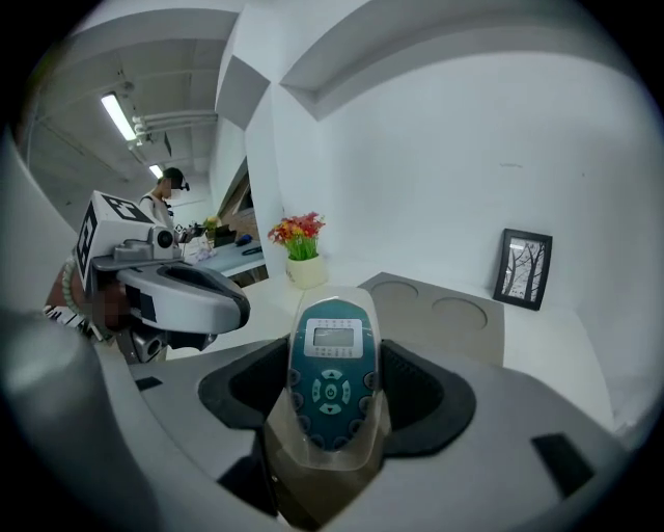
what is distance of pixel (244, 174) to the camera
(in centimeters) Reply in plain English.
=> Pixel (244, 174) has a depth from the camera of 120.7cm.
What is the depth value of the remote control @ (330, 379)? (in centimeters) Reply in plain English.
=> From where the picture was taken, the remote control @ (330, 379) is about 7.1cm away.
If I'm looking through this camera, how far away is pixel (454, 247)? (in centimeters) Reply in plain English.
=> The estimated depth of pixel (454, 247) from the camera is 33.1cm.
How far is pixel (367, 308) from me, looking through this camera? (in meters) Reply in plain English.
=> Along the camera's viewing axis, pixel (367, 308) is 0.098m out.
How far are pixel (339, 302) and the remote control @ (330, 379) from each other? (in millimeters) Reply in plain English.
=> Taking depth into account, pixel (339, 302) and the remote control @ (330, 379) are 46mm apart.
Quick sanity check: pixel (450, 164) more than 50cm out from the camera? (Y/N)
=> N.
